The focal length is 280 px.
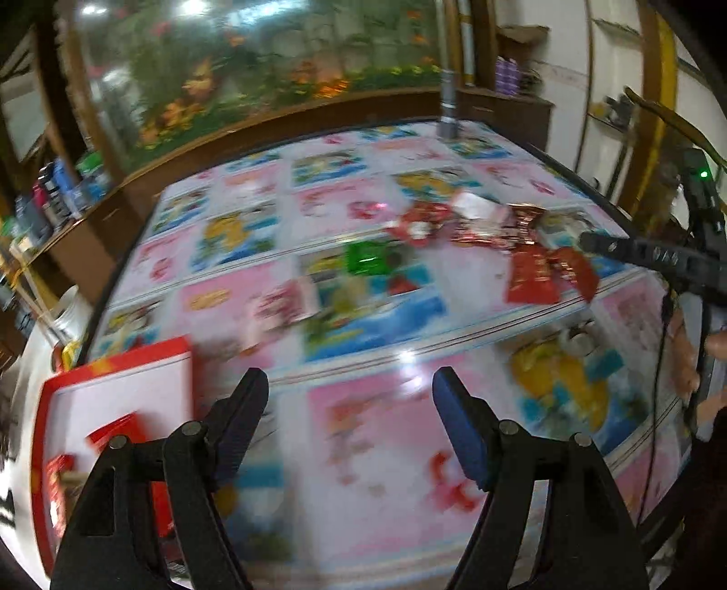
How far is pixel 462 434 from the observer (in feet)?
0.26

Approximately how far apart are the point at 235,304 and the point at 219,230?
158 mm

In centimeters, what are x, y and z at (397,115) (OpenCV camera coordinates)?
(23.2, -88.6, 114.0)

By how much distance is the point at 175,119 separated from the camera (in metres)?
0.90

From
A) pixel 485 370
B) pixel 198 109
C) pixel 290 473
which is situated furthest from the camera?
pixel 198 109

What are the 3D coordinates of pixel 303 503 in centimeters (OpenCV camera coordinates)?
(-2.9, 13.1, 14.1)

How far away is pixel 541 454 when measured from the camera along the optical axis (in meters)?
0.06

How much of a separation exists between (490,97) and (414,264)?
55.63 inches

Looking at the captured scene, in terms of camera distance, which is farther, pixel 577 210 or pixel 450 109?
pixel 450 109

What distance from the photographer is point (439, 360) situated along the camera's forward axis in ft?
0.64

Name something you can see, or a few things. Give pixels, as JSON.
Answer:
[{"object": "red box", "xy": [114, 409]}]

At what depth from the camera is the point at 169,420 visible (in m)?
0.18

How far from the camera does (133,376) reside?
0.682 ft

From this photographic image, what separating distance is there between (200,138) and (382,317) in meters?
1.27

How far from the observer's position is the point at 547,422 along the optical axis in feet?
0.48

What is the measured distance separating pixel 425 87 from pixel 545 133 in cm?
79.3

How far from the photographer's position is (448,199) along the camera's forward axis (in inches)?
13.05

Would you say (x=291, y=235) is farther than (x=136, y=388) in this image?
Yes
